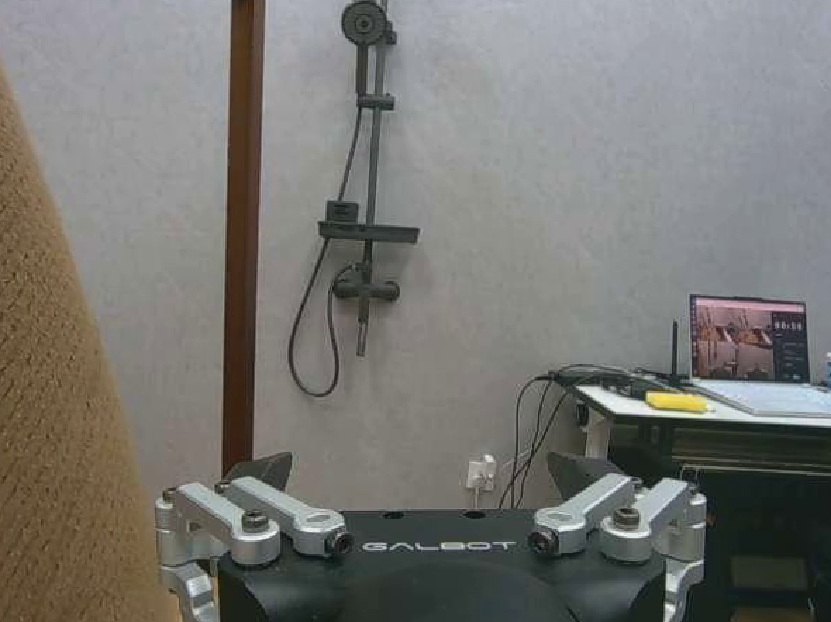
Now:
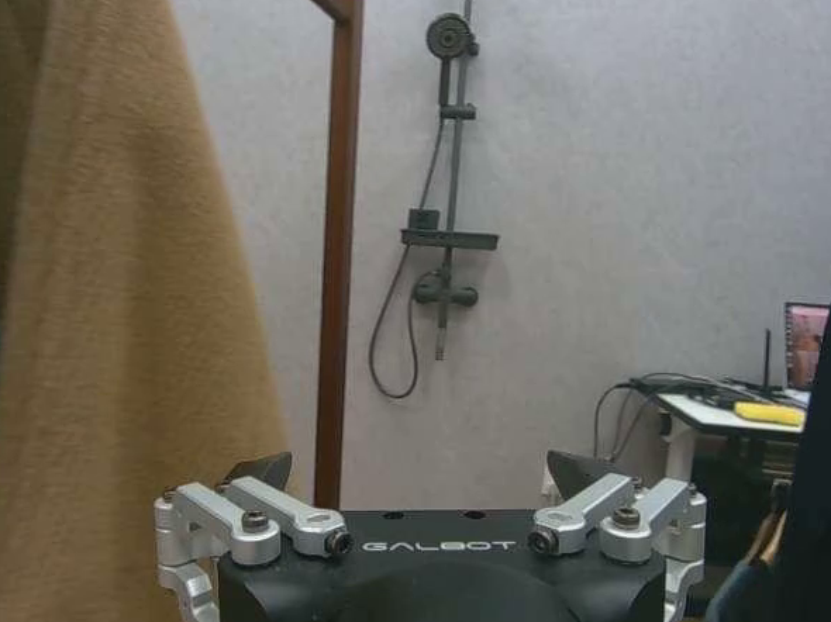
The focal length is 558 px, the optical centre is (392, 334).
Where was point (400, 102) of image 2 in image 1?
[317, 89]
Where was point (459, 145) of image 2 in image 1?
[378, 136]
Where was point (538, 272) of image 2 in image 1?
[459, 266]
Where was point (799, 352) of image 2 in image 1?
[702, 342]
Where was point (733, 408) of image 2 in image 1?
[644, 398]
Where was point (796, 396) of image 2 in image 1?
[701, 384]
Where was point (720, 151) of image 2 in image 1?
[630, 148]
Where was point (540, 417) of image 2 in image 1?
[463, 411]
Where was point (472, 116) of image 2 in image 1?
[391, 106]
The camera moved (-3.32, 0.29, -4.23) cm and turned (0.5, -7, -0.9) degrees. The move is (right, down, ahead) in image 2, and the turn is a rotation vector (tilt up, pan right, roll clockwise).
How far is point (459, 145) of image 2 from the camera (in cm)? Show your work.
Same point in image 1: (378, 136)
Lens distortion: small
Without the rotation = (378, 136) rotated by (-0.5, 7, 0.9) degrees = (449, 141)
Parallax in x = 449 - 459 = -10 px
Pixels from centre = 449 - 392 = 57 px
Depth = (focal length * move right - pixels from centre * move ahead) / parallax = (558 * (-3.32) - 57 * (-4.23)) / (-10) = (-1852.56 - (-241.11)) / (-10) = -1611.45 / (-10) = 161.1 cm
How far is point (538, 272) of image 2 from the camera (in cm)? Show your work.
Same point in image 1: (459, 266)
Lens distortion: small
Without the rotation = (459, 266) rotated by (-0.5, 7, 0.9) degrees = (530, 271)
Parallax in x = 530 - 538 = -8 px, too small to triangulate
Estimated depth: about 168.0 cm
